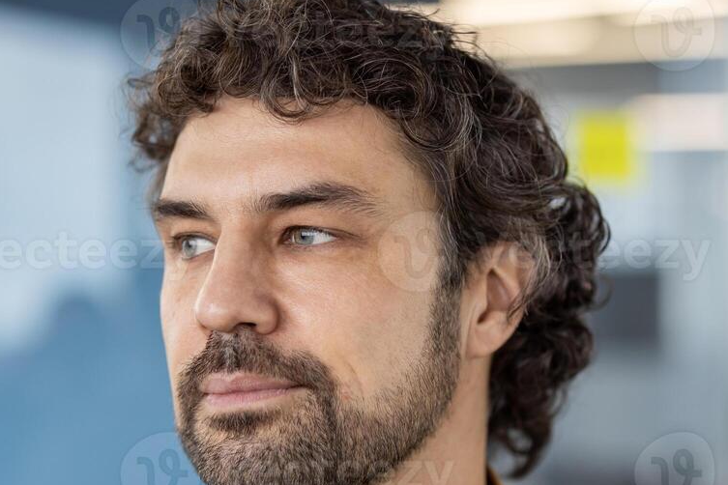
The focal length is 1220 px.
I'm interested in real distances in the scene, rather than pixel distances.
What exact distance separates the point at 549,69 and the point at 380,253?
1509 millimetres

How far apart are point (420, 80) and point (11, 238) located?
1474 millimetres

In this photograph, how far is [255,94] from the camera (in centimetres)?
163

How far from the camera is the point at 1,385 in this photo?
285 cm

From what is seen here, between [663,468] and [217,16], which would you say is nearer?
[217,16]

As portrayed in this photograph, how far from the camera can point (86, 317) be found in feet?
9.43

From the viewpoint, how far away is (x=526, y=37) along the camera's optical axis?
2.97m

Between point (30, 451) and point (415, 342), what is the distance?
1.55 meters

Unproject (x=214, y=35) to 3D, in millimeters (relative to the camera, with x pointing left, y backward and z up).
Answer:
(218, -1774, 301)

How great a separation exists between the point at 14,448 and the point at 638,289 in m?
1.53

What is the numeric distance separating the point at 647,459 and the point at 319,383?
1.62m

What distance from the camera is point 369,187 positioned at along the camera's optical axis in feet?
5.26

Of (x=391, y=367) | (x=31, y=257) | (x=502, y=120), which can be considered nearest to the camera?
(x=391, y=367)

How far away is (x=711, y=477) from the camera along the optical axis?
2931mm

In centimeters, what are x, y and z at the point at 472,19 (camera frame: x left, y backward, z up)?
(-25, -295, 53)

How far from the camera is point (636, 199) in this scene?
2959mm

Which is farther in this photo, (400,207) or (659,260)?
(659,260)

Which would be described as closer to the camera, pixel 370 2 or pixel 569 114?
pixel 370 2

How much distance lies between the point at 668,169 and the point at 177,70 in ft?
5.17

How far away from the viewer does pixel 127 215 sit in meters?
2.89

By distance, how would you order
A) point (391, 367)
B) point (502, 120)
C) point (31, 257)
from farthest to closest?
point (31, 257) → point (502, 120) → point (391, 367)

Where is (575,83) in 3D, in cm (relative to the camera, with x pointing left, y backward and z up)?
(-49, -297, 37)

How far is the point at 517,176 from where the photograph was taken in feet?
6.21
